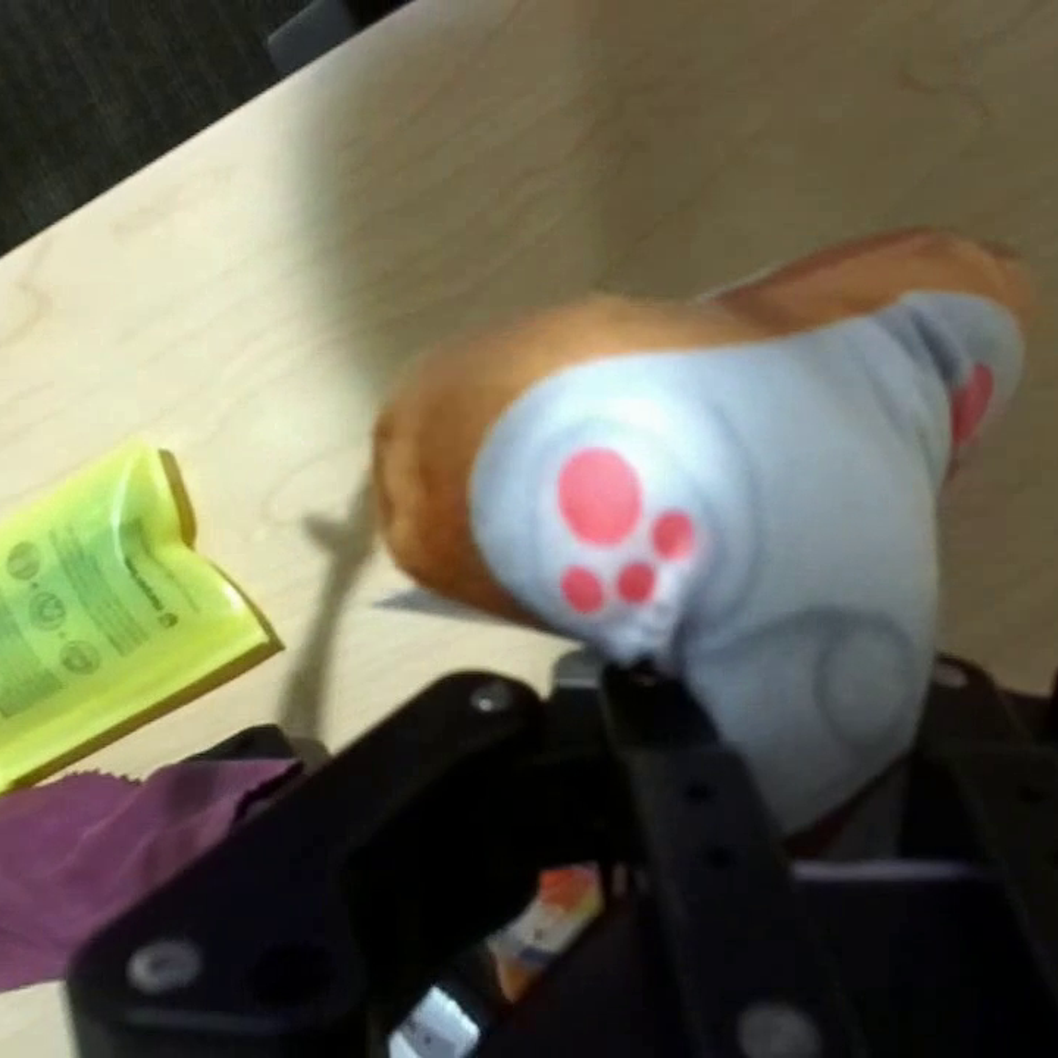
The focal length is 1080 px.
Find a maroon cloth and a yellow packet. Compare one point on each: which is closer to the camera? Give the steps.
Maroon cloth: pixel (43, 882), depth ~ 23.5 cm
Yellow packet: pixel (74, 619), depth ~ 26.4 cm
Depths: 23.5 < 26.4
Closer to the camera: maroon cloth
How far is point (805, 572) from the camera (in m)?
0.112
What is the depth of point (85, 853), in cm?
23.1
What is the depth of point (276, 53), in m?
0.962
